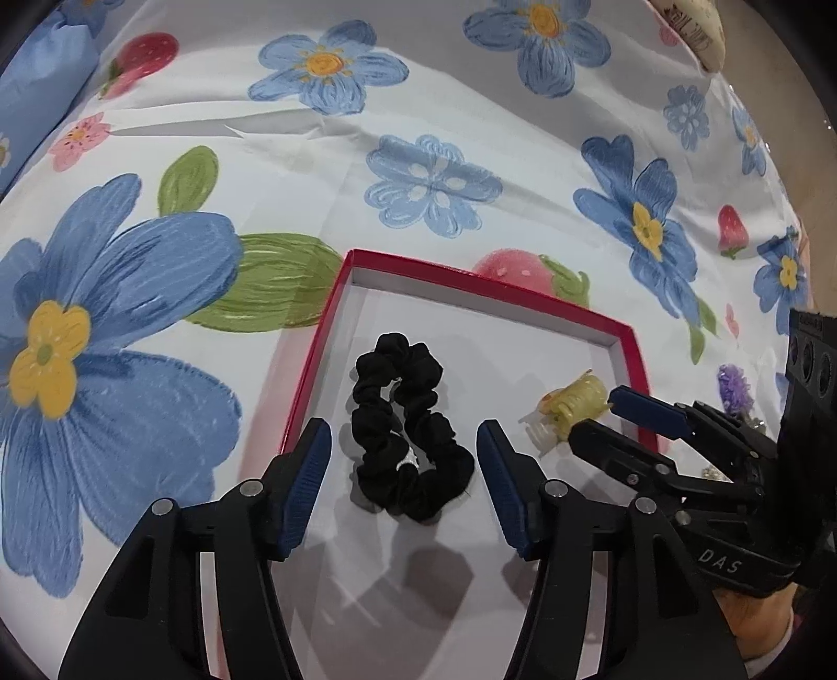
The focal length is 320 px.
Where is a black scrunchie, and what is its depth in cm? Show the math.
Location: (411, 434)
Opposite edges: (351, 429), (451, 426)
Apparent span = √((451 − 351)² + (429 − 426)²) = 100 px
Physical span ≈ 4.7 cm
Depth = focal length × physical span / apparent span = 320 × 4.7 / 100 = 15.0 cm
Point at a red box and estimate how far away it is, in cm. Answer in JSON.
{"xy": [631, 356], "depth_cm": 19.4}
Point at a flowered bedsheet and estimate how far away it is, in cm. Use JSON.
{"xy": [418, 177], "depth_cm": 23.4}
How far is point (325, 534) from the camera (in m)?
0.122
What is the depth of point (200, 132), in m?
0.186
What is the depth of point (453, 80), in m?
0.238
